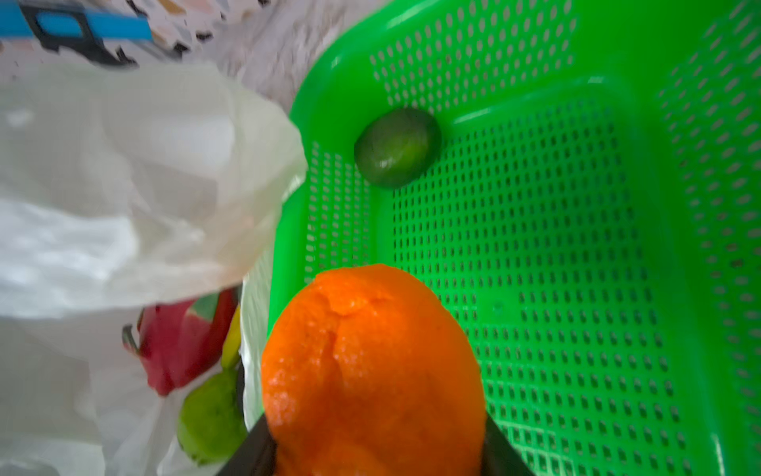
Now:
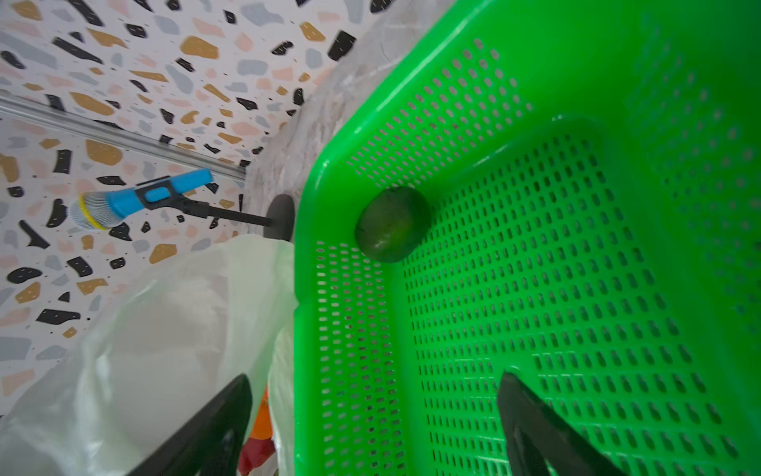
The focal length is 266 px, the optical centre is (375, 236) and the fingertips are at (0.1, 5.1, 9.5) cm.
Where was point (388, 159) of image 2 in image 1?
[408, 74]
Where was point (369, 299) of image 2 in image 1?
[355, 222]
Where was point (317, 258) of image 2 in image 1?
[312, 160]
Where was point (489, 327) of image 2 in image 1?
[479, 264]
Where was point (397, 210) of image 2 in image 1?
[416, 128]
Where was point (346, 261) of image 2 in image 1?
[339, 176]
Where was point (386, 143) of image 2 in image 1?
[413, 53]
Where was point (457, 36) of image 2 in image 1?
out of view
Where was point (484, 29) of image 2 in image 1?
out of view
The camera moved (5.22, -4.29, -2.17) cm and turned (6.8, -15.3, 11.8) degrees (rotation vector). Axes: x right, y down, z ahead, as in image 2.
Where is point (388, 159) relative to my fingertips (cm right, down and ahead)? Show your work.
In image 1: (408, 74)
Lens distortion: small
With the camera's turn undone = (408, 74) rotated by (-6.8, 15.3, -11.8) degrees = (448, 97)
Parallax in y = 97 − 159 = -62 px
Pixels from centre = 97 − 236 = -139 px
Depth = (focal length × move down − pixels from centre × move ahead) / parallax = (266 × (-4.29) − (-139) × (-2.17)) / (-62) = (-1141.14 − 301.63) / (-62) = -1442.77 / (-62) = 23.3 cm
Right of the camera ≈ 1.1 cm
Down from the camera ≈ -6.3 cm
From the fingertips = (right, down, depth) − fingertips = (1.1, -6.3, 23.3) − (0.1, 5.1, 9.5) = (1.0, -11.4, 13.8) cm
Between the fingers? no
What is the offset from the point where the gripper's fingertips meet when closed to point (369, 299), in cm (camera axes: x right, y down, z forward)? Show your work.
In image 1: (355, 222)
Lens distortion: small
With the camera's turn undone = (355, 222) rotated by (-6.8, 15.3, -11.8) degrees = (427, 251)
Parallax in x = 427 − 369 = 58 px
Pixels from centre = 427 − 375 = 52 px
Depth = (focal length × move right − pixels from centre × move ahead) / parallax = (266 × 5.22 − 52 × (-2.17)) / 58 = (1388.52 − (-112.84)) / 58 = 1501.36 / 58 = 25.9 cm
Right of the camera ≈ -0.6 cm
Down from the camera ≈ 5.6 cm
From the fingertips = (right, down, depth) − fingertips = (-0.6, 5.6, 25.9) − (0.1, 5.1, 9.5) = (-0.7, 0.5, 16.4) cm
Between the fingers? no
